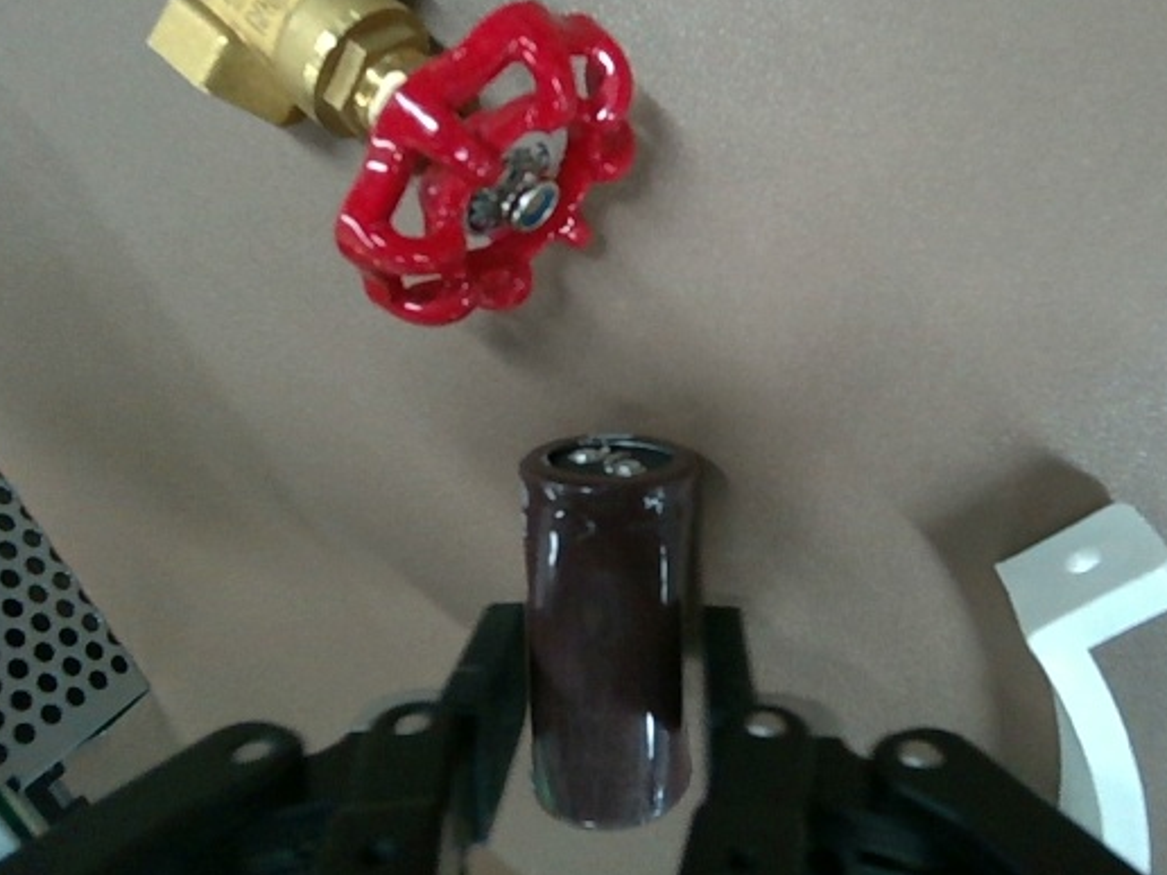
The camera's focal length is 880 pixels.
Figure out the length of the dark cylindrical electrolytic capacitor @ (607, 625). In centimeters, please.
Roughly 6.5 centimeters at its longest.
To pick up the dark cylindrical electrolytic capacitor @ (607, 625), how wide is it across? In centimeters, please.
2.8 centimeters or so.
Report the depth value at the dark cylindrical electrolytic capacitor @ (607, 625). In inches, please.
I'd estimate 5.5 inches.
